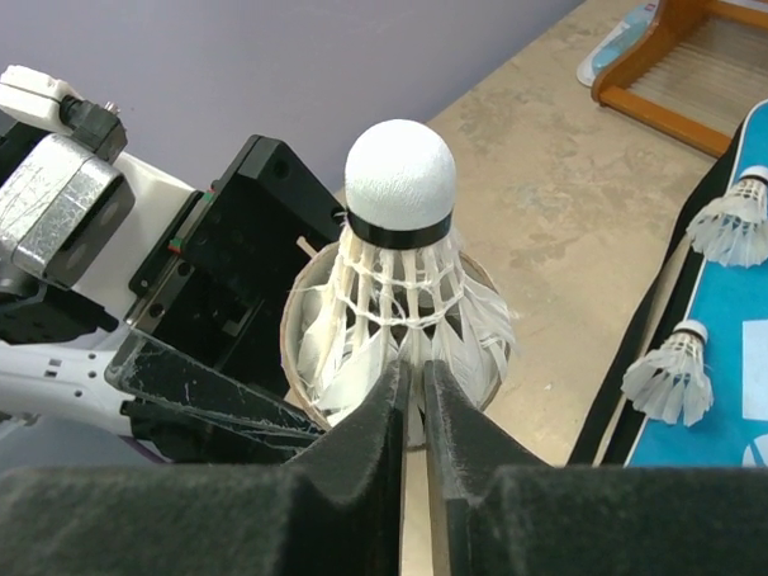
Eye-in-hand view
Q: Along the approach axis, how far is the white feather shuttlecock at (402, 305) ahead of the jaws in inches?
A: It's 0.3 inches.
